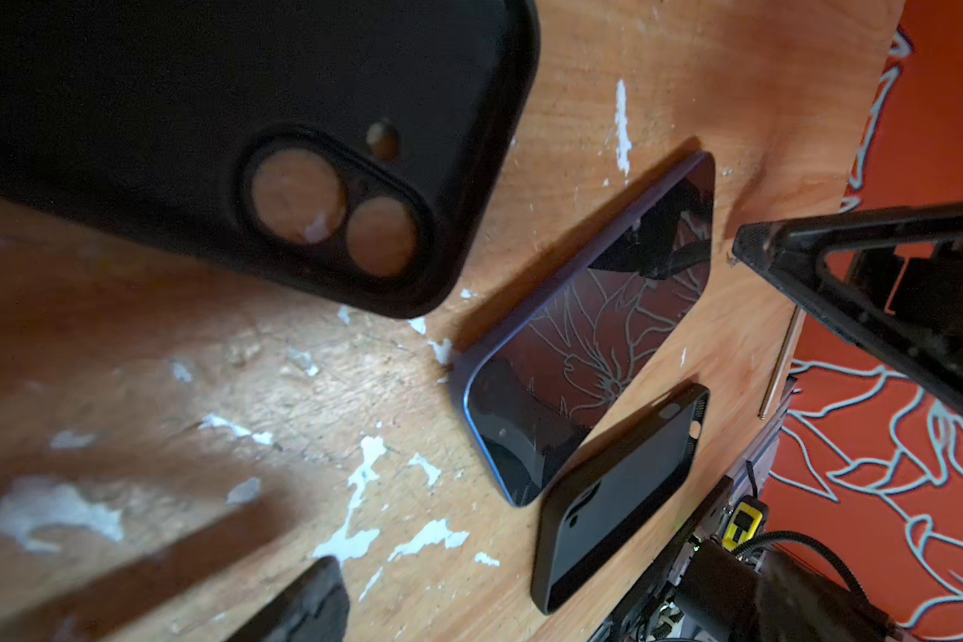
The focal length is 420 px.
move to the black case seen at [130, 105] in tool frame: 6 centimeters left; 9 centimeters up; 1 centimeter forward.
